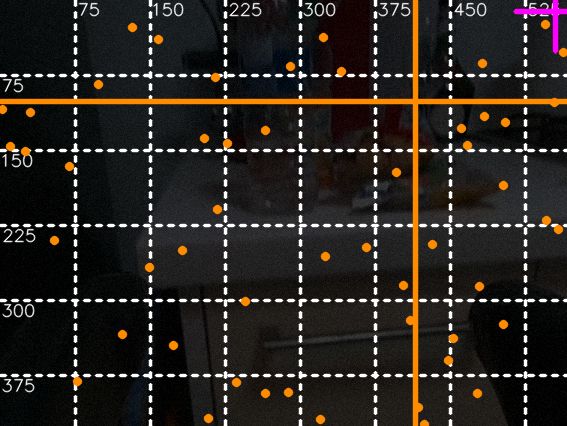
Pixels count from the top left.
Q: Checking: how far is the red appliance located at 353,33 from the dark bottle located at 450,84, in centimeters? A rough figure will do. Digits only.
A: 22
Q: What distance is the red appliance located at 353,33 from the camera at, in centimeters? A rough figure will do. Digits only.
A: 72
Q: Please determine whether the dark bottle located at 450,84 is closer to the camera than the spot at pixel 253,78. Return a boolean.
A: False
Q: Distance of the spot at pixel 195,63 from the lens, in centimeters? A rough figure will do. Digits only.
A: 79
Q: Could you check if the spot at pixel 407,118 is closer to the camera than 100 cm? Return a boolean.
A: True
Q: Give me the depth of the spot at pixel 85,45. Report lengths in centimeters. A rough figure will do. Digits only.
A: 84
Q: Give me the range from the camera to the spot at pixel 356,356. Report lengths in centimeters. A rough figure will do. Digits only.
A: 45
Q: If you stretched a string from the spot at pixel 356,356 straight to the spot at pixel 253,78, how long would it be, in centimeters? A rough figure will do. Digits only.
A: 25
